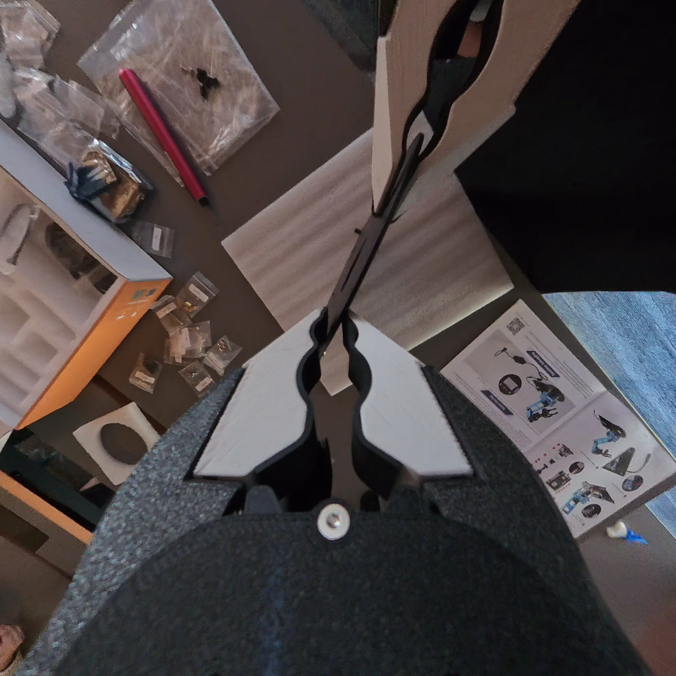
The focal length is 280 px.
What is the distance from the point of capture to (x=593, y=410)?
1.460ft

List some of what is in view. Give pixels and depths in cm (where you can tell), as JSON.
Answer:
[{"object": "thin flat black plate", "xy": [353, 267]}, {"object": "white foam sheet", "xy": [420, 278], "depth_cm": 40.3}]

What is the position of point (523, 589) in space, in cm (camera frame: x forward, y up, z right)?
(4.4, -3.9, 2.9)

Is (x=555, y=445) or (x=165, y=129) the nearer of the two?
(x=165, y=129)

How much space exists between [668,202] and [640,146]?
0.174ft

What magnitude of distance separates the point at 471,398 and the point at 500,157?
0.33 metres

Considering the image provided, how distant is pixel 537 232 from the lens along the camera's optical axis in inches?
13.85

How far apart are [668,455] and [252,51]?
0.85 m

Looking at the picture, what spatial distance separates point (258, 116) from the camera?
0.36 meters

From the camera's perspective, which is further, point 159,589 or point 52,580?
point 52,580

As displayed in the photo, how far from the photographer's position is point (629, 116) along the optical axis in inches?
8.87

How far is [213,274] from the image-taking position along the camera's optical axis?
1.358 ft

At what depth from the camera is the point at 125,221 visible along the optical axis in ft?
1.28

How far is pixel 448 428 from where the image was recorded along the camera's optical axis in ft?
0.24

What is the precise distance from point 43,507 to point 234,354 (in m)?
1.01

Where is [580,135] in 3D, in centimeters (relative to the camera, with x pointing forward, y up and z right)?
(26.0, 18.6, 22.3)

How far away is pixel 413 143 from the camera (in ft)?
0.42

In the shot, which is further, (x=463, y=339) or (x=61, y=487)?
(x=61, y=487)
